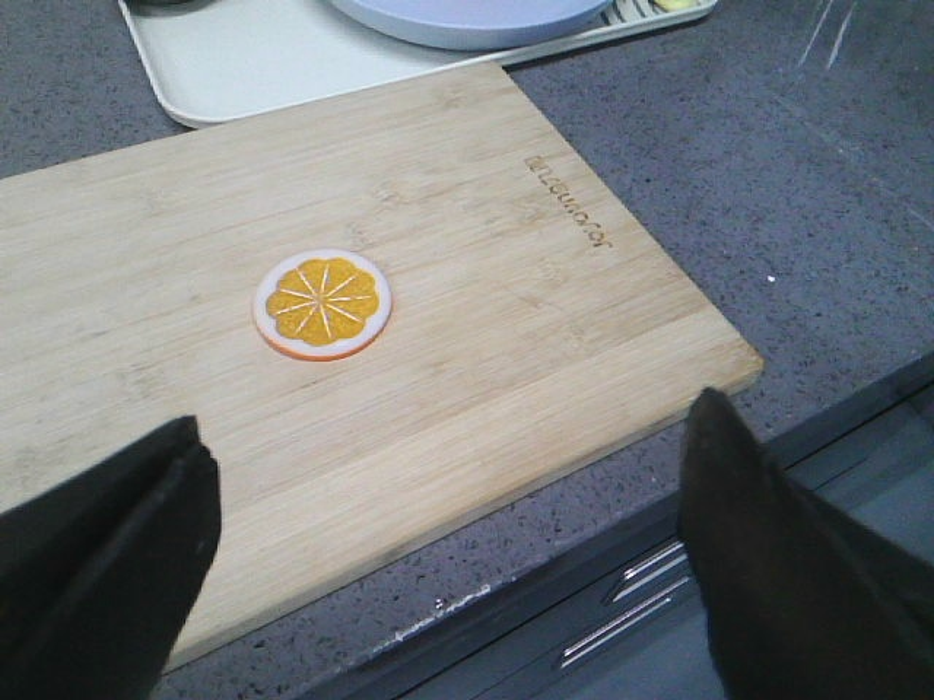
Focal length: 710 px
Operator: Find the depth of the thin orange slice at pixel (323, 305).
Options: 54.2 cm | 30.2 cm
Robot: 30.2 cm
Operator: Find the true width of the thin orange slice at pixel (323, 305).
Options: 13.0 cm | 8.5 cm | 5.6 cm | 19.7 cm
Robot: 5.6 cm
